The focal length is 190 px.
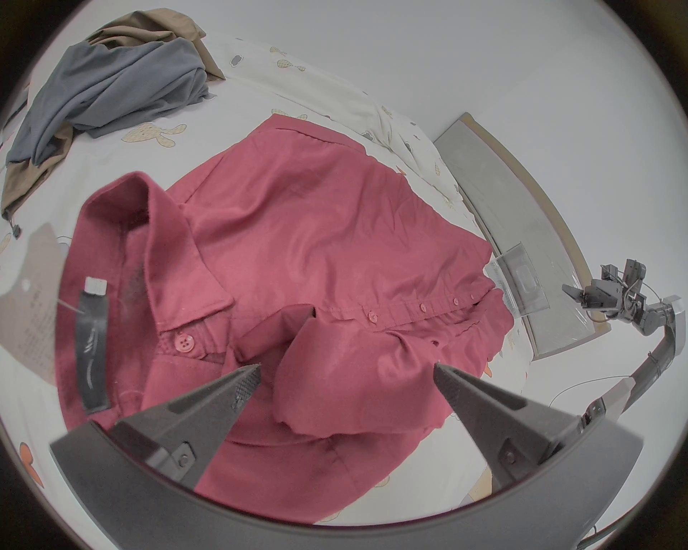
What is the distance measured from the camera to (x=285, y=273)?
0.482ft

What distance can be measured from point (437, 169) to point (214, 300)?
71.9 centimetres

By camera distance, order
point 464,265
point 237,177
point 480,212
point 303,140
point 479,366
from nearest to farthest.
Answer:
1. point 237,177
2. point 303,140
3. point 479,366
4. point 464,265
5. point 480,212

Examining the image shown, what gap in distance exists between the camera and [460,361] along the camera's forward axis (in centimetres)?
19.0

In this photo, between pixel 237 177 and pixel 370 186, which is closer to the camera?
pixel 237 177

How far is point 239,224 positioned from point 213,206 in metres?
0.03

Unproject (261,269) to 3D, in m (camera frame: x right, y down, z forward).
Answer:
(-0.064, -0.005, 0.137)

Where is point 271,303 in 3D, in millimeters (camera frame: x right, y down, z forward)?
(-54, 20, 131)

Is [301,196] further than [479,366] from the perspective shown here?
No

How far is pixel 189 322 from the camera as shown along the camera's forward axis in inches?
3.43

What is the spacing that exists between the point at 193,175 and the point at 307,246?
0.13 meters

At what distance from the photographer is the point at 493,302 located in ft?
1.09

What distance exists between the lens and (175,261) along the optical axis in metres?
0.09

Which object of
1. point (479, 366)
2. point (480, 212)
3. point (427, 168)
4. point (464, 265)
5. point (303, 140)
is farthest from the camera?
point (480, 212)

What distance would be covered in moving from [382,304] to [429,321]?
0.268 feet

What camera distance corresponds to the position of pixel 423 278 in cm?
24.2

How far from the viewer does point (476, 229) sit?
30.11 inches

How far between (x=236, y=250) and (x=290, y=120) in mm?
192

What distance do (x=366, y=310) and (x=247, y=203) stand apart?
0.468ft

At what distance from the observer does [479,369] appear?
200mm

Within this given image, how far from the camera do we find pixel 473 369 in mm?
196

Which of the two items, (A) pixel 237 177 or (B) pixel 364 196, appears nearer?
(A) pixel 237 177

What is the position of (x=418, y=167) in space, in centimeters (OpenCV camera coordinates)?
(24.9, -36.1, 53.9)
